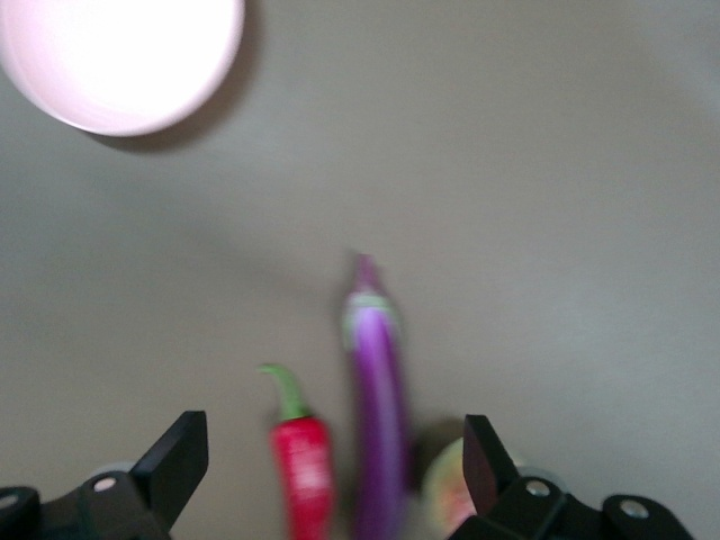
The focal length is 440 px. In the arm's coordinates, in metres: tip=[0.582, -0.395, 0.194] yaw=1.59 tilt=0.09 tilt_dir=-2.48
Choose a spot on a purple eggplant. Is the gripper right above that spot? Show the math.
Purple eggplant: at (371, 332)
Spot straight below the gripper: (361, 354)
Offset right in the image ≈ 0.008 m
Offset up in the image ≈ 0.017 m
Image right, in the arm's axes = (cos(yaw), sin(yaw)) = (cos(1.59), sin(1.59)) = (-0.019, 1.000)
Image up, in the arm's axes = (-sin(yaw), cos(yaw)) = (-1.000, -0.019)
Move = offset right · image right + offset up · image up = 0.008 · (-0.019, 1.000) + 0.017 · (-1.000, -0.019) = (-0.017, 0.008) m
Target = tip + move = (0.582, -0.395) + (-0.017, 0.008) = (0.565, -0.387) m
Length of the move = √((-0.017)² + 0.008²) = 0.019 m
Lined up (within 0.02 m)? 0.019 < 0.02, so yes
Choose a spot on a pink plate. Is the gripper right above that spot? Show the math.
Pink plate: at (120, 68)
Spot straight below the gripper: (361, 354)
Offset right in the image ≈ -0.194 m
Offset up in the image ≈ 0.233 m
Image right, in the arm's axes = (cos(yaw), sin(yaw)) = (cos(1.59), sin(1.59)) = (-0.019, 1.000)
Image up, in the arm's axes = (-sin(yaw), cos(yaw)) = (-1.000, -0.019)
Move = offset right · image right + offset up · image up = -0.194 · (-0.019, 1.000) + 0.233 · (-1.000, -0.019) = (-0.229, -0.198) m
Target = tip + move = (0.582, -0.395) + (-0.229, -0.198) = (0.353, -0.593) m
Length of the move = √((-0.229)² + (-0.198)²) = 0.303 m
Lined up (within 0.02 m)? 0.303 ≥ 0.02, so no
